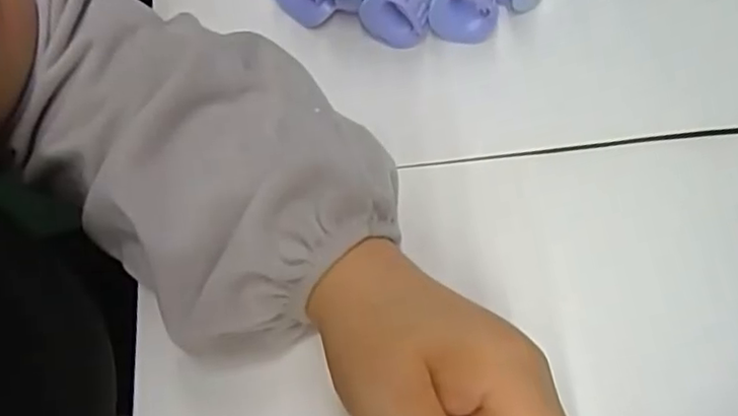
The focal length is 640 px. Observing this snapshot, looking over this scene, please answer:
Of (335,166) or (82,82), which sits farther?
(82,82)

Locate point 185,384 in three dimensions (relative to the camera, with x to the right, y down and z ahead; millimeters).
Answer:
(-83, 79, 289)

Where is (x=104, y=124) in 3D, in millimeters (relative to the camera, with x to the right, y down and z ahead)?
(-107, -34, 258)

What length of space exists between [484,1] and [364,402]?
21.2cm

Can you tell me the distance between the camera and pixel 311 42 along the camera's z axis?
0.354 meters

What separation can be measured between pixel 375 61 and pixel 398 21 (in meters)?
0.030

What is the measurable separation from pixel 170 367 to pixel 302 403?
0.202 feet

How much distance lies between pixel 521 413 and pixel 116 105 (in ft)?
0.629

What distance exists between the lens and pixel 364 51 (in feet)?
1.149

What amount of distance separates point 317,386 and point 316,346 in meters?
0.017

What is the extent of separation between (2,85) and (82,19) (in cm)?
4.5

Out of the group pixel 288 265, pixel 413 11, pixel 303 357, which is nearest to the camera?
pixel 288 265

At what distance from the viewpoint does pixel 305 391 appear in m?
0.289

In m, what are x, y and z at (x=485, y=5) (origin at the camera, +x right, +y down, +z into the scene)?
(0.059, -0.104, 0.323)

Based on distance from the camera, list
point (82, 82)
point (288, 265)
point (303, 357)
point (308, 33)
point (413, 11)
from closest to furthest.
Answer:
point (288, 265)
point (82, 82)
point (303, 357)
point (413, 11)
point (308, 33)

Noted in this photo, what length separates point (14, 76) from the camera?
0.274 metres

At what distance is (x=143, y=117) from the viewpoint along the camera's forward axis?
254mm

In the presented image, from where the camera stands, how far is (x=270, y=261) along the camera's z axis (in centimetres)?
23.5

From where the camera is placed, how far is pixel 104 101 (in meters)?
0.259

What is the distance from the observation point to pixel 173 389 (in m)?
0.288

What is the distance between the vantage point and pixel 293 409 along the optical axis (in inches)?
11.30

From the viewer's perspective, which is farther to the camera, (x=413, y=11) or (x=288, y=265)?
(x=413, y=11)

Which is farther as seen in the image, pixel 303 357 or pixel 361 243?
pixel 303 357
